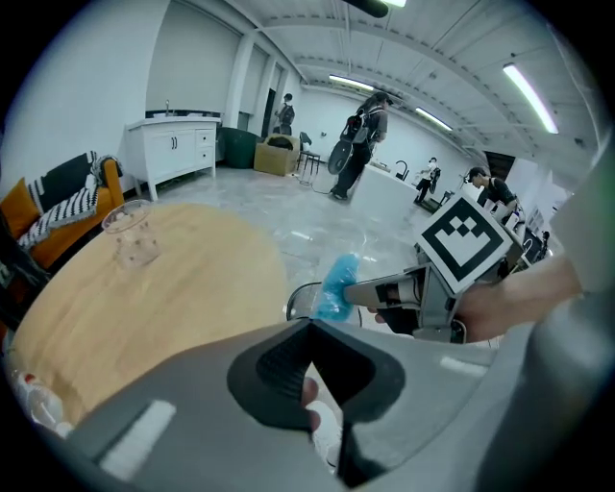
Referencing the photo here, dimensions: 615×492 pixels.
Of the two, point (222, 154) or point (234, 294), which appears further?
point (222, 154)

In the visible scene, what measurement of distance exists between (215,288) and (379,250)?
50.59 inches

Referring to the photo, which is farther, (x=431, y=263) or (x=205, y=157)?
(x=205, y=157)

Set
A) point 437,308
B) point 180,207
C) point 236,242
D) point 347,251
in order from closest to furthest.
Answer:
point 437,308 → point 236,242 → point 180,207 → point 347,251

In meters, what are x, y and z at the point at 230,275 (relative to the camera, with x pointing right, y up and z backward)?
(-0.126, -0.043, -0.214)

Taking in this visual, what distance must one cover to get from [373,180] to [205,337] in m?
1.892

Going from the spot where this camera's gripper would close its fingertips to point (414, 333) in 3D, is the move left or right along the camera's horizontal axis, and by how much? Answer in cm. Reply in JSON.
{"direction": "right", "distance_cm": 9.9}

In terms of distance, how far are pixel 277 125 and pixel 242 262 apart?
12.465 feet

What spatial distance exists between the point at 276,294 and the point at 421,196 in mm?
5205

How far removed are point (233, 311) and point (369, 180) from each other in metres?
1.833

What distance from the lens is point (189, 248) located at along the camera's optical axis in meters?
0.228

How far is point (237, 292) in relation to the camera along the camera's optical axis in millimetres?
196

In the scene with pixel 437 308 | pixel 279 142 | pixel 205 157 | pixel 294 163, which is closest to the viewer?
pixel 437 308

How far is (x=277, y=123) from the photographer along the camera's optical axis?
8.770 feet

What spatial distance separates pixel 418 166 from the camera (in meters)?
3.909

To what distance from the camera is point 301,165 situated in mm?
3250

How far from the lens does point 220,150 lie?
1.952 metres

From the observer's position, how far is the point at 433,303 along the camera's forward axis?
0.095 m

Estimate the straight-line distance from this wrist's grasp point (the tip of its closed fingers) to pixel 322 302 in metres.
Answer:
0.087

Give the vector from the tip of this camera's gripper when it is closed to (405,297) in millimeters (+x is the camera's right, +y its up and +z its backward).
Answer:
(87, 5, -16)

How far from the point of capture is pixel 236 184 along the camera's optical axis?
5.349ft

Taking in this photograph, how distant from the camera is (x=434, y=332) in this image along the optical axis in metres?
0.096

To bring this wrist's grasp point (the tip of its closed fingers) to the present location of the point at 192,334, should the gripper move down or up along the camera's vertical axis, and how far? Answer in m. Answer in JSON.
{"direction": "down", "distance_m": 0.052}

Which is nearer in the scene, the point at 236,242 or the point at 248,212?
the point at 236,242

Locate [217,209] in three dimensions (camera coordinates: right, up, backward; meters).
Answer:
(-0.242, 0.102, -0.342)

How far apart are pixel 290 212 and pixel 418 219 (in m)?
2.594

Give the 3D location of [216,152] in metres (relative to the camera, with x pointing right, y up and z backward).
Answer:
(-1.554, 1.619, -1.946)
